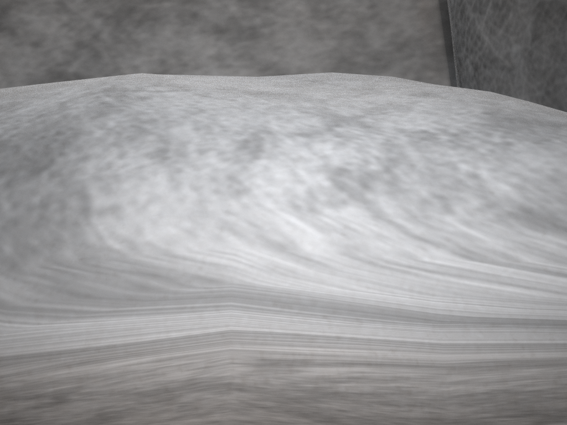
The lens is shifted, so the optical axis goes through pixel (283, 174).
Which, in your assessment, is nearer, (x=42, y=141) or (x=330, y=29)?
(x=42, y=141)

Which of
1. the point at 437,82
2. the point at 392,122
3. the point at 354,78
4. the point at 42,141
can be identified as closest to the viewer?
the point at 42,141

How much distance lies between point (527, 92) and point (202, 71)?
0.26 meters

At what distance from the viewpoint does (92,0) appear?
1.46 feet

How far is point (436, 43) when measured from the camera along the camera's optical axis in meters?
0.43

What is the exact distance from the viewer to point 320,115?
0.21m

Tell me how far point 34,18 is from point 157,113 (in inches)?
12.9

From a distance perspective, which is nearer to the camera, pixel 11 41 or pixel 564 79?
pixel 564 79

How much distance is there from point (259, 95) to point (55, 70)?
0.96 feet

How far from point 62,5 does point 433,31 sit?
0.33 metres

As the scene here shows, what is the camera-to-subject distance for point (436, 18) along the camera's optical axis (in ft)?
1.42

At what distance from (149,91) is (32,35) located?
0.29 metres

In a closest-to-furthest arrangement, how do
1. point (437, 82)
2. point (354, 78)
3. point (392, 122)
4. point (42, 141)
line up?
point (42, 141)
point (392, 122)
point (354, 78)
point (437, 82)

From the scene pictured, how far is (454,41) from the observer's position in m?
0.41

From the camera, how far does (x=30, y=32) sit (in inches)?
17.6

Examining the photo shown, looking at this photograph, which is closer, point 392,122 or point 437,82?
point 392,122

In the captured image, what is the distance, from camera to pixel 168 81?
25 cm

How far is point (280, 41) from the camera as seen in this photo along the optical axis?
44cm

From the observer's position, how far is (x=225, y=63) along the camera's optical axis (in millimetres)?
439

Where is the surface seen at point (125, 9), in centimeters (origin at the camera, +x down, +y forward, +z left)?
(-15, 44, 14)

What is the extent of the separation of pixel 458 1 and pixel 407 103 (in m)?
0.21

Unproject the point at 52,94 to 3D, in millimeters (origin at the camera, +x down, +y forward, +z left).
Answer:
(-36, 225, 106)

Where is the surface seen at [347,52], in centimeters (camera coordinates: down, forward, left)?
(-11, 44, -6)
